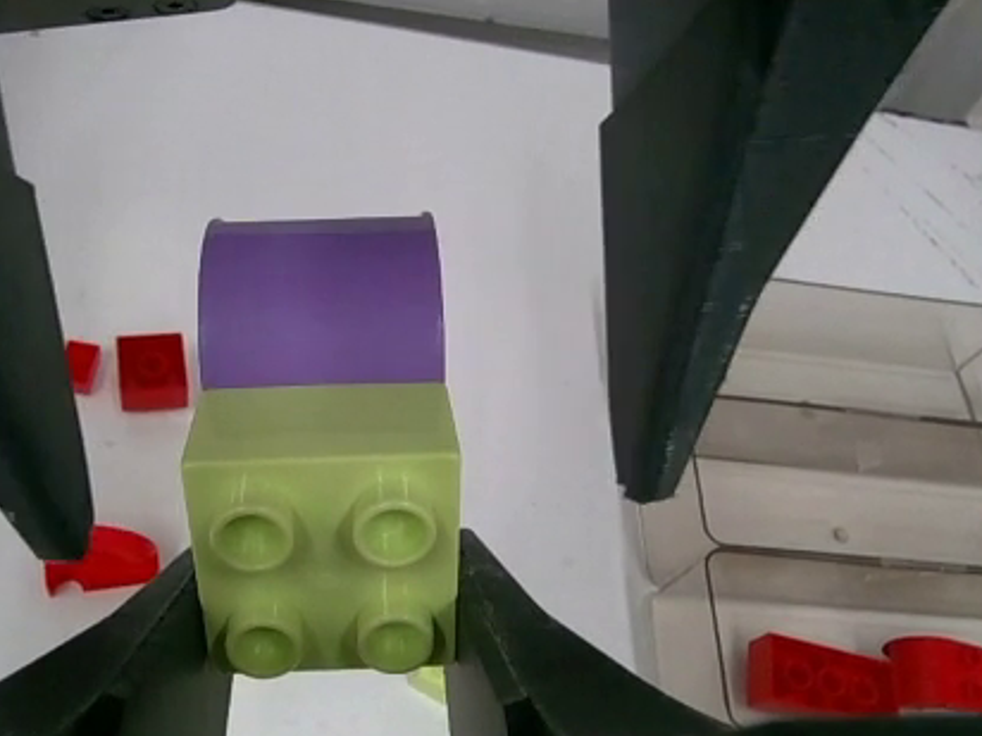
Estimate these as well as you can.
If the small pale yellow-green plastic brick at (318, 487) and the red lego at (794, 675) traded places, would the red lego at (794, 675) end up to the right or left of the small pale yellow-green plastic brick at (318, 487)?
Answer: Left
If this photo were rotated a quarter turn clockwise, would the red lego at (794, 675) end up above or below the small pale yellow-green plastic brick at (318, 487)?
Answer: Below
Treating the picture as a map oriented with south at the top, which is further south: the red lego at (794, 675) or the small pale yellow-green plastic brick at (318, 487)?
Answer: The small pale yellow-green plastic brick
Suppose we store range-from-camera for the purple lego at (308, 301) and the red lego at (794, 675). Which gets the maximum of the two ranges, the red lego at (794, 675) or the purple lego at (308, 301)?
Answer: The red lego
